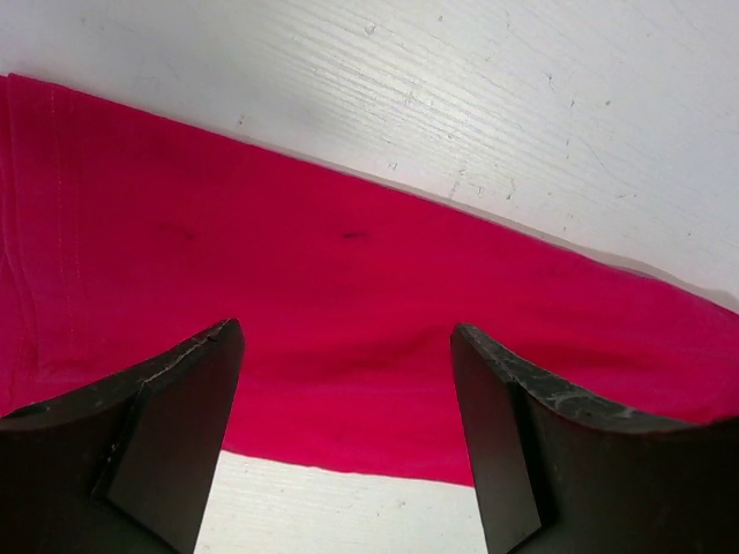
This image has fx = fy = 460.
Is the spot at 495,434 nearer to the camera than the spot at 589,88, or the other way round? the spot at 495,434
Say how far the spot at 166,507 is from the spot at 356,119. ~17.4 centimeters
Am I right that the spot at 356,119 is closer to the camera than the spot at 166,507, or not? no
